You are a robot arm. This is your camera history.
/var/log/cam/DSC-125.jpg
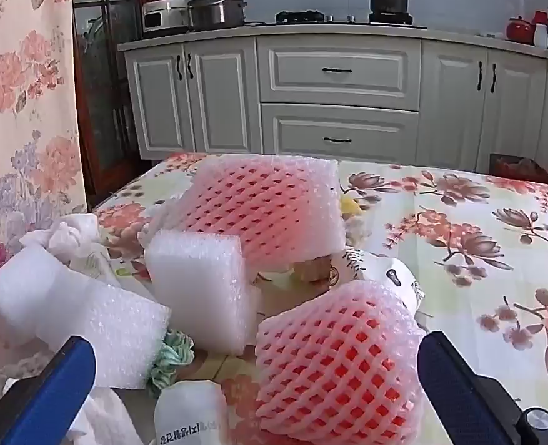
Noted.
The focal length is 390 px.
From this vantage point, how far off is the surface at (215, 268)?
Estimated at 8.2 inches.
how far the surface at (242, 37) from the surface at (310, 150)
About 24.8 inches.
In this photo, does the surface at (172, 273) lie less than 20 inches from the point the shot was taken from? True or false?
true
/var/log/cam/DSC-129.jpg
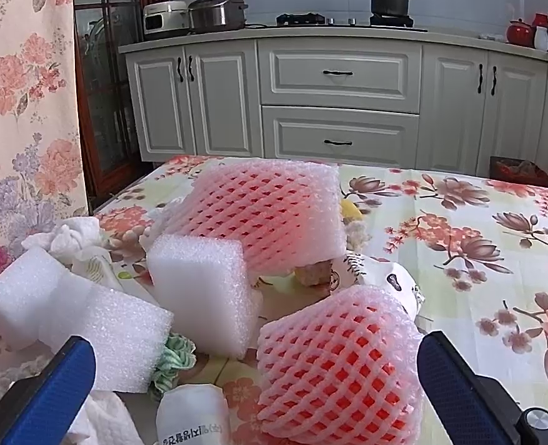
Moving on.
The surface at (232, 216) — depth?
Close to 9.6 inches.
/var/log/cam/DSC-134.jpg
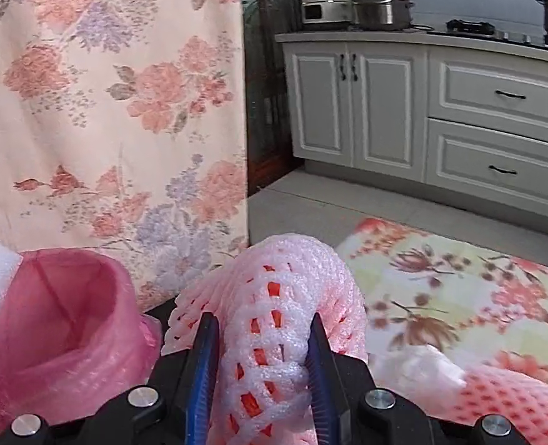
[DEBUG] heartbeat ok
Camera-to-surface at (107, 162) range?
Looks like 20.2 inches.
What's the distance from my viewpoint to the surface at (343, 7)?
About 71.5 inches from the camera.
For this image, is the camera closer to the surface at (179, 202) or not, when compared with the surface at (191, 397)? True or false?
false
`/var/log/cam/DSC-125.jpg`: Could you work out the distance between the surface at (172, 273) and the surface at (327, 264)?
It comes to 5.0 inches.
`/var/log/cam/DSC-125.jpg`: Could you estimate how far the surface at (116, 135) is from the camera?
That's 85.7 inches.
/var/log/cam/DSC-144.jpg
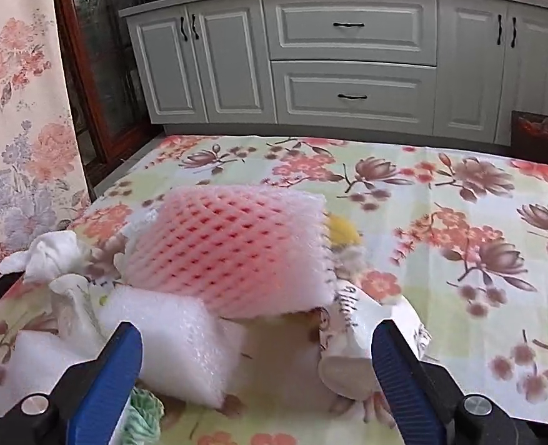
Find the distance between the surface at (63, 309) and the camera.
Roughly 9.8 inches.
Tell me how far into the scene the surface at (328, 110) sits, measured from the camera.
Somewhere near 67.4 inches.
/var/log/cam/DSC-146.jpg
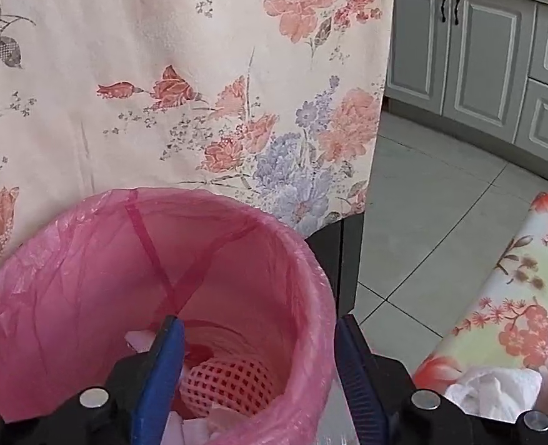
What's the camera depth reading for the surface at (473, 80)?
The surface at (473, 80) sits about 57.1 inches away.
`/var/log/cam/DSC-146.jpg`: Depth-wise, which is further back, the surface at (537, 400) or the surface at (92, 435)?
I think the surface at (537, 400).
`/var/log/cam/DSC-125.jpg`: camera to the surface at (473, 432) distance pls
2.8 inches.
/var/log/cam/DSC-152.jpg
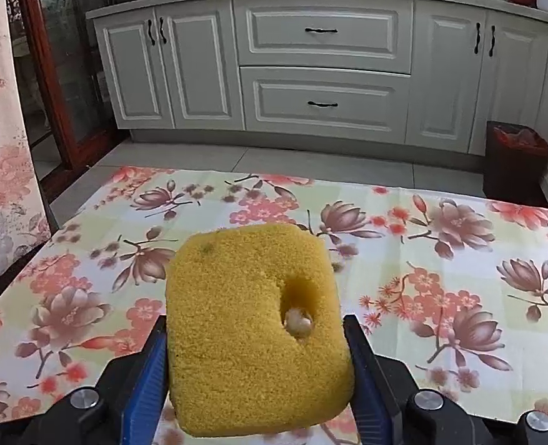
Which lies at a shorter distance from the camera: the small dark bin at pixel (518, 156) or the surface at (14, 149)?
The surface at (14, 149) is nearer.
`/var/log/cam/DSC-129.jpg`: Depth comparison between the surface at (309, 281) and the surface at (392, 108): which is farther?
The surface at (392, 108) is the more distant one.
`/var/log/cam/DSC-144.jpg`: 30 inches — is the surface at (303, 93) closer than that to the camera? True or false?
false
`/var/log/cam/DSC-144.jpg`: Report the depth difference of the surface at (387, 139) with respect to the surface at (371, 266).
It's 54.9 inches farther away.
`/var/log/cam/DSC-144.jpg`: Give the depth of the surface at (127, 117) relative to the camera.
The depth is 83.9 inches.
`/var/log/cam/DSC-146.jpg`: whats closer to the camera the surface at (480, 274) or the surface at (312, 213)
The surface at (312, 213), by the look of it.
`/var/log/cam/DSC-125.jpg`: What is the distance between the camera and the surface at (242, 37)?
Roughly 64.9 inches from the viewpoint.
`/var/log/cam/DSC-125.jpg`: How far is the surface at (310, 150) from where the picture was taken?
The surface at (310, 150) sits about 71.9 inches away.
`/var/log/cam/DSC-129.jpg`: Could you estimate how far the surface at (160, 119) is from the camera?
About 78.4 inches from the camera.
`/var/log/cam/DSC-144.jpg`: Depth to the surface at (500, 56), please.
The surface at (500, 56) sits about 50.4 inches away.
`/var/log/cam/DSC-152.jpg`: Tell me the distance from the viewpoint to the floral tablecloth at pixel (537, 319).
The camera is 10.5 inches from the floral tablecloth at pixel (537, 319).
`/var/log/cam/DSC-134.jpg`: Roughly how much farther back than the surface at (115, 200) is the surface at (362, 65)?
Around 43.7 inches deeper.
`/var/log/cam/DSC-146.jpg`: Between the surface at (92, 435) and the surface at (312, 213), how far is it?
It comes to 21.3 inches.
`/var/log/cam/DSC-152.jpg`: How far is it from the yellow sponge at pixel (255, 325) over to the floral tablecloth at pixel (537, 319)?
Just about 11.3 inches.
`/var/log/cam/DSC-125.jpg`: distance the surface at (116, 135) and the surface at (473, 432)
I'd say 94.7 inches.
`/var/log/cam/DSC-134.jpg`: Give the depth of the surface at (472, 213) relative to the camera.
The surface at (472, 213) sits about 64.6 inches away.
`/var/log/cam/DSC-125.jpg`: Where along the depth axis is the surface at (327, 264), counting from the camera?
Roughly 11.6 inches.
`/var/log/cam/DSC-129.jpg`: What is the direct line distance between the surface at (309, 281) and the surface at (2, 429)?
10.3 inches
